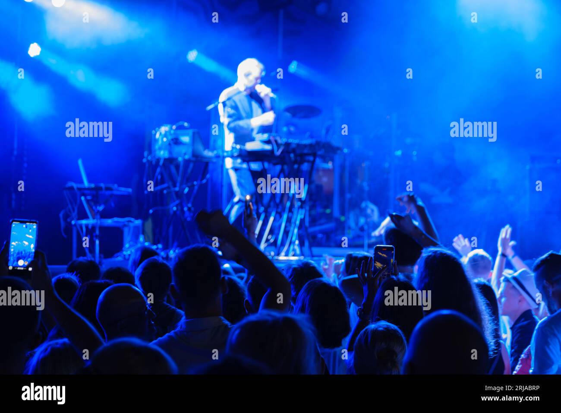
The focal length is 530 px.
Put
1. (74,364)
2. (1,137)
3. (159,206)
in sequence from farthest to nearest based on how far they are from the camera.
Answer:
1. (159,206)
2. (1,137)
3. (74,364)

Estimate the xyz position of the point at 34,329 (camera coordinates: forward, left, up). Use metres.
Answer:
(1.70, 0.79, -0.40)

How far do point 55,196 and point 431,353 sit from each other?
22.8ft

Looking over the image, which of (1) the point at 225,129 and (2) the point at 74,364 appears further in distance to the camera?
(1) the point at 225,129

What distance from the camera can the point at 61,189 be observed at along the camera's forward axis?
7273 mm

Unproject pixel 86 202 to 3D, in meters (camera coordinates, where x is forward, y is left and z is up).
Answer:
(7.07, 2.59, 0.05)

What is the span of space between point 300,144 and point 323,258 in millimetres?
1525

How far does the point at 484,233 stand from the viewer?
8.12 meters

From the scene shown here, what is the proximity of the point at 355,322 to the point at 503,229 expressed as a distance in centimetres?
121

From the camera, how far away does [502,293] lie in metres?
2.96

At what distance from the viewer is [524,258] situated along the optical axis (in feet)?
25.3

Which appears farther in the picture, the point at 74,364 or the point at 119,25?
the point at 119,25

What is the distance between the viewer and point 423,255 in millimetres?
2246

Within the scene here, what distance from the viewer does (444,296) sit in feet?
6.97

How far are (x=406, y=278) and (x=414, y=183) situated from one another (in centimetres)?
639

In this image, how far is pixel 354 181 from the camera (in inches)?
349

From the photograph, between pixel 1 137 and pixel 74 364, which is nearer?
pixel 74 364

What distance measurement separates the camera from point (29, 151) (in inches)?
278

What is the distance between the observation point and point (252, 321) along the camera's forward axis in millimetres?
1313

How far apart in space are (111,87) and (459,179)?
18.1ft

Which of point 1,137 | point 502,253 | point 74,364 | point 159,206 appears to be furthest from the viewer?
point 159,206

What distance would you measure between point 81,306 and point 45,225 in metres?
5.51

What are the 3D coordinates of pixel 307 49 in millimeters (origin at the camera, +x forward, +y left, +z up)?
(8953, -457, 2665)
